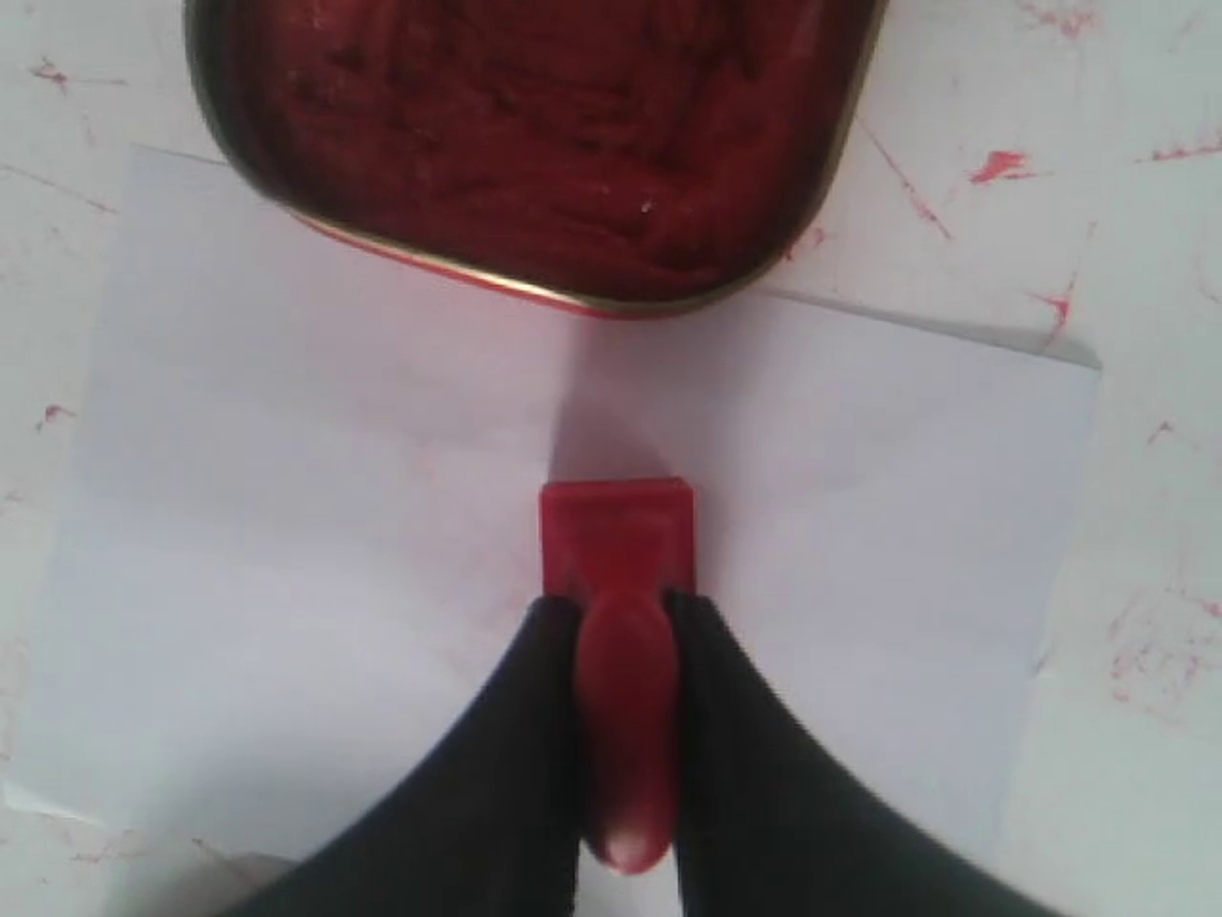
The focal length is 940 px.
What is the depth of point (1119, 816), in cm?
15.0
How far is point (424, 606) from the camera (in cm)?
14.5
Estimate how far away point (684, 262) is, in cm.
12.7
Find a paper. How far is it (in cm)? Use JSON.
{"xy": [294, 572], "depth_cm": 14.4}
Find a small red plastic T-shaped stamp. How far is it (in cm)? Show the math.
Pixel: (617, 535)
Edges: (617, 482), (617, 868)
Span in the image = 868 - 482 = 386 px
Actual span ~ 4.7 cm
Depth = focal length * actual span / span in the image = 940 * 4.7 / 386 = 11.4 cm
